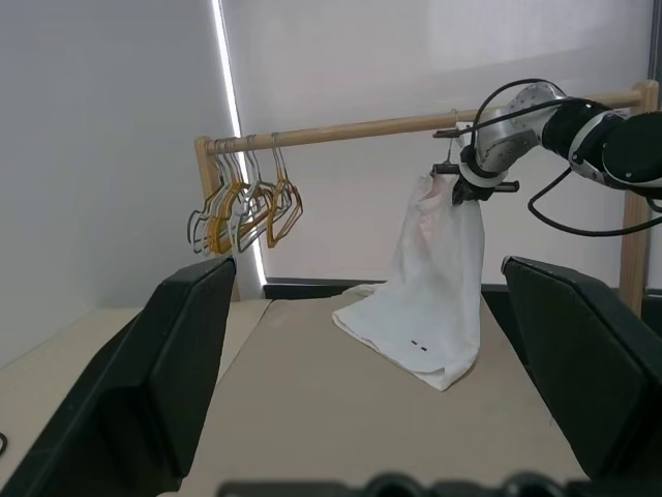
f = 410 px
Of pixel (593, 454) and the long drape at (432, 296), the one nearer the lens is pixel (593, 454).
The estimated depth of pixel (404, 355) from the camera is 53.4 cm.
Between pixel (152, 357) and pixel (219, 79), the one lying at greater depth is pixel (219, 79).
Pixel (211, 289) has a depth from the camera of 8.6 cm.
